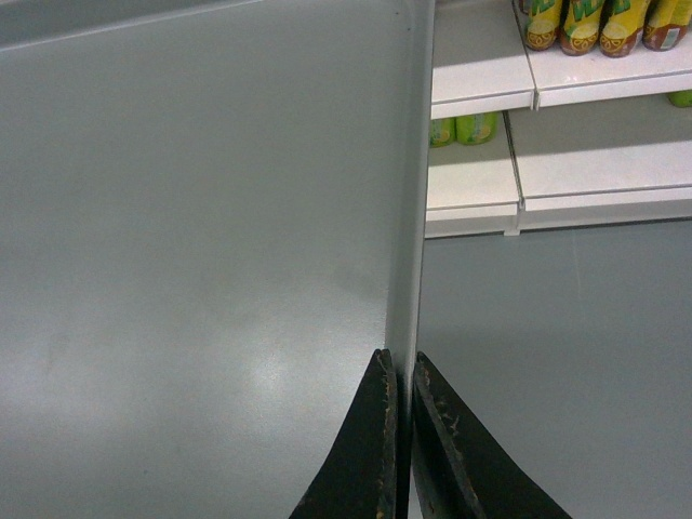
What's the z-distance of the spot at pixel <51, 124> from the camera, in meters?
0.181 m
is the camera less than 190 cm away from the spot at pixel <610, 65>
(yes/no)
Yes
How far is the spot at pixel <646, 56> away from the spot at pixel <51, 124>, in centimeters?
94.9 cm
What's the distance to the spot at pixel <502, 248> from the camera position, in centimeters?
105.4 cm
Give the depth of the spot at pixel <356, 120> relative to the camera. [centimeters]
13.7 cm
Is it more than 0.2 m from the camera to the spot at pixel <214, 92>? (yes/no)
No
